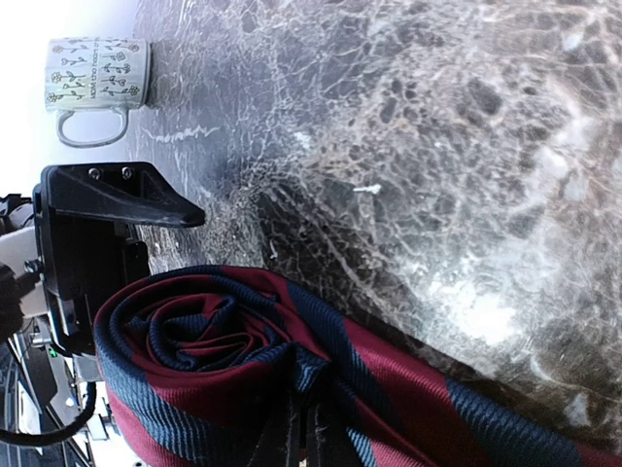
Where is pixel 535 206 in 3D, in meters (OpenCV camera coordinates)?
(0.037, -0.004, 0.044)

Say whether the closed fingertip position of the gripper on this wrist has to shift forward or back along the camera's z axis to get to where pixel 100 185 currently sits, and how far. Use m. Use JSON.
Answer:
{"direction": "forward", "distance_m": 0.036}

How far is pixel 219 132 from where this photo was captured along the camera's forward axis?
0.148m

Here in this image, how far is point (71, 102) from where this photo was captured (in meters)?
0.274

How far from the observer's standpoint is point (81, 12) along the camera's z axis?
1.470 feet

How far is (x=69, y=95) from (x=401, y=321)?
1.200 feet

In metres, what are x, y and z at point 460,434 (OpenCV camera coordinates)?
(0.031, 0.039, 0.052)

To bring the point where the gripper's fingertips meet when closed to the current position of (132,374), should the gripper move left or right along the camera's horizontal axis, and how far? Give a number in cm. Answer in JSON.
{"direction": "left", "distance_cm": 4.2}

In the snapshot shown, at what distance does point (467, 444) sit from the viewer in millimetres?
51

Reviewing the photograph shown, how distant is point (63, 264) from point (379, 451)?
163mm

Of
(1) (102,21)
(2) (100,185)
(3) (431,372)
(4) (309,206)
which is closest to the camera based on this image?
(3) (431,372)

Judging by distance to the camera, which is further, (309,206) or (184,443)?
(309,206)

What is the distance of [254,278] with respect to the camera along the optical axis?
10.8 centimetres

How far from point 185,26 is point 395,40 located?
0.195 metres

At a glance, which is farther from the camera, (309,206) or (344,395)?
(309,206)

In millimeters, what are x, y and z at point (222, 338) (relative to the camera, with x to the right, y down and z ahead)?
(-24, 31, 96)

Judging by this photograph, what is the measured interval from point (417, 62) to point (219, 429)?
0.093 metres

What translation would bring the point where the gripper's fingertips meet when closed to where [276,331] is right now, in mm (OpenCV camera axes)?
(-8, -24, 0)

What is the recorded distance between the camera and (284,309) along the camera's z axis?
0.314 ft

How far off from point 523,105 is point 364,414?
71mm

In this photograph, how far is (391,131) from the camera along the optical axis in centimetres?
6.7

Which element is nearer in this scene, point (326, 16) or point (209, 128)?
point (326, 16)

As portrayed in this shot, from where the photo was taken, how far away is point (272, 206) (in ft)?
0.371

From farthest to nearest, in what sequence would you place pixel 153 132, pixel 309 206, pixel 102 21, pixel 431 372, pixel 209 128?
1. pixel 102 21
2. pixel 153 132
3. pixel 209 128
4. pixel 309 206
5. pixel 431 372

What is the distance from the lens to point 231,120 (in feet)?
0.443

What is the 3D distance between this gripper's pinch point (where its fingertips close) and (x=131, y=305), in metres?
0.065

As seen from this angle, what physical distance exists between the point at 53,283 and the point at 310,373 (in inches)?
5.68
